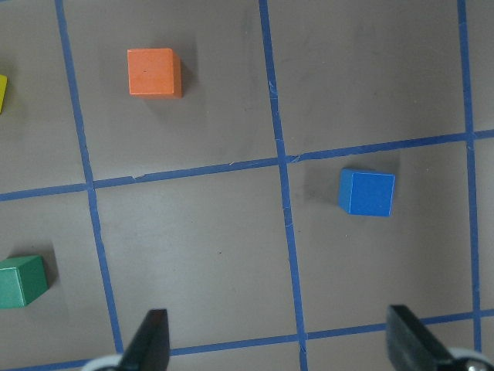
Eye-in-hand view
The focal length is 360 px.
Query: Looking at the image, how far left or right of the fingertips is the blue block @ (366, 189)? Report lengths in cm. Leave out the unit. Count left as positive.
Result: -11.9
Query: Looking at the image, how far left or right of the fingertips is the green block @ (23, 278)? Report lengths in cm. Leave out the unit. Positive means left.
Result: 27.9
Query: Looking at the image, how far left or right of the fingertips is the yellow block @ (2, 77)? Report lengths in cm. Leave out the unit. Count left as positive.
Result: 30.4
Query: how much further does the gripper need to advance to be level with the blue block @ (366, 189)
Report lengths in cm. Leave out the unit.
Result: 24.6
Query: up or down, tool frame, gripper line to the blue block @ (366, 189), how far
Report lengths in cm. Leave out the unit. Use signs: + is down.
Result: -2.6
